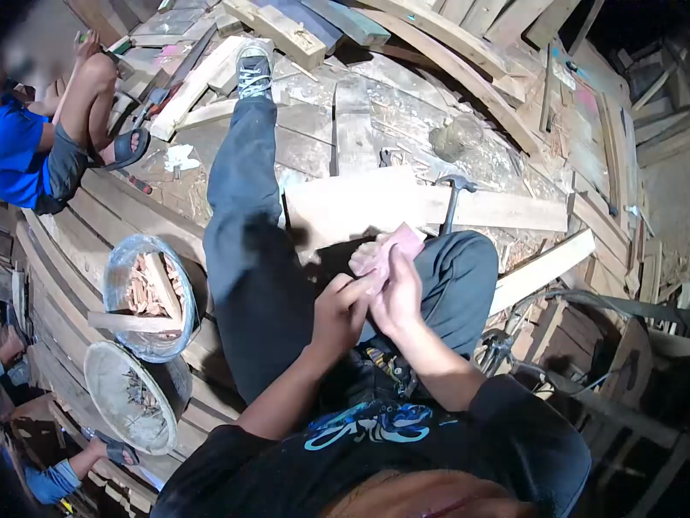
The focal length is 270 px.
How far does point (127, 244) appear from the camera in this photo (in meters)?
0.378

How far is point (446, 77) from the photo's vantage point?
0.714 m

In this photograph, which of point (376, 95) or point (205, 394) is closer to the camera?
point (205, 394)

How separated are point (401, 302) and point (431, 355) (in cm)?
9.5

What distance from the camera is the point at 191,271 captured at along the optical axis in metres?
0.541

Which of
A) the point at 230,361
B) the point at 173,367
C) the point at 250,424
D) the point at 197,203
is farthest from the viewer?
the point at 197,203

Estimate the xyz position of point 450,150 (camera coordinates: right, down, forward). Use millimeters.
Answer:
(311, -321, 694)

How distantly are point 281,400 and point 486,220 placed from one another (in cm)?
72.5

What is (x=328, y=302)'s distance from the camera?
342 millimetres

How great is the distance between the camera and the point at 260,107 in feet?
1.772

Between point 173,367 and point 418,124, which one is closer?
point 173,367

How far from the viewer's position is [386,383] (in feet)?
1.409

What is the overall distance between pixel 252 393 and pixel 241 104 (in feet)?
2.106

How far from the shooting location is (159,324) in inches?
16.25

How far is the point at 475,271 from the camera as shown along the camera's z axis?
0.442 m

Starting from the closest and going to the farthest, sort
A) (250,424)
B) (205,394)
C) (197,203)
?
(250,424), (205,394), (197,203)

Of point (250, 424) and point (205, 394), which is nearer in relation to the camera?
point (250, 424)

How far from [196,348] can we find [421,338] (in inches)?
21.34

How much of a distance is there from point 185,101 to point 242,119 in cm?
35.4

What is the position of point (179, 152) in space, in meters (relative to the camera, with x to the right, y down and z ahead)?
(-0.522, -0.332, 0.662)

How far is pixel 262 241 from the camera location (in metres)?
0.383

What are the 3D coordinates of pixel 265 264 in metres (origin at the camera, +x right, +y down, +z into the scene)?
(-0.117, 0.008, 0.377)

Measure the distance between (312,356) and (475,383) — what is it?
254 millimetres
